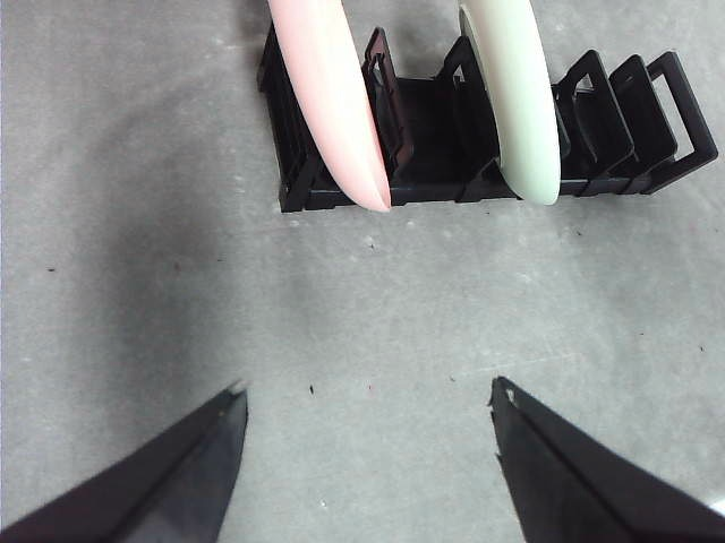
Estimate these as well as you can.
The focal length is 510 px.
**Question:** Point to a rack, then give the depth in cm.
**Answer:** (431, 126), 45.9 cm

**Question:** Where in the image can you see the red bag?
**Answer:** No red bag in view, so I can't say.

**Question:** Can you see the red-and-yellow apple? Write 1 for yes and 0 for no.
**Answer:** 0

